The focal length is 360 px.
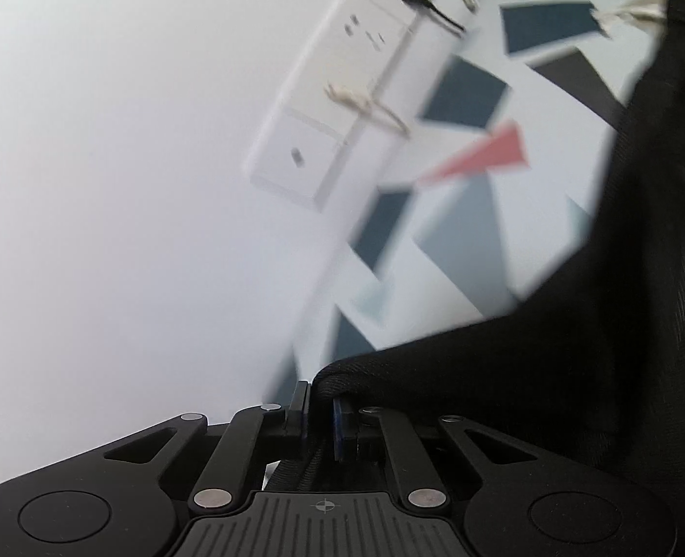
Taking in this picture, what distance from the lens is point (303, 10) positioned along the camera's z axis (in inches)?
11.96

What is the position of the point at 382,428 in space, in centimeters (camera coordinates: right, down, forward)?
(1.0, 3.6, 8.1)

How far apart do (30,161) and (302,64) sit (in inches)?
11.96

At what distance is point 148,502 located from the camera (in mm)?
46

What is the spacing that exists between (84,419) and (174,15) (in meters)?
0.49

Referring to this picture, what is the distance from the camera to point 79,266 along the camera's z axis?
0.31 metres

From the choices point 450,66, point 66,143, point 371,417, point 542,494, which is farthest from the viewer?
point 450,66

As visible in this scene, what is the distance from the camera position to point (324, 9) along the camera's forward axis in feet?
1.01

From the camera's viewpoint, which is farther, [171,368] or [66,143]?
[171,368]

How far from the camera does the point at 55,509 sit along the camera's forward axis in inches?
1.42

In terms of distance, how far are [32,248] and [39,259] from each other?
0.01m

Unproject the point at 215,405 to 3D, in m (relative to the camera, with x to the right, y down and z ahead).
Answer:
(-0.170, 0.169, 0.440)

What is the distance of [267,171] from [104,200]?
0.18 metres

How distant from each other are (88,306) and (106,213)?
0.11m

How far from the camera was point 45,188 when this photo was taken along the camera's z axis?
26.7cm

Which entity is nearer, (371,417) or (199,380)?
(371,417)

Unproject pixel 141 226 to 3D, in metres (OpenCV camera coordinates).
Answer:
(-0.207, -0.057, 0.330)

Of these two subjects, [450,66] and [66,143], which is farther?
[450,66]

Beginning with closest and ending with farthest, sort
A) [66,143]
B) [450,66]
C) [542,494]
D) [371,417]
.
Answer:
[542,494]
[371,417]
[66,143]
[450,66]

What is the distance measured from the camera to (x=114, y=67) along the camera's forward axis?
260 mm

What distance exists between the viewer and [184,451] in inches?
2.62

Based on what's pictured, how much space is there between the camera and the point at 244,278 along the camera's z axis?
40.0cm

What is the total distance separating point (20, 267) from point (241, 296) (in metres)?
0.27
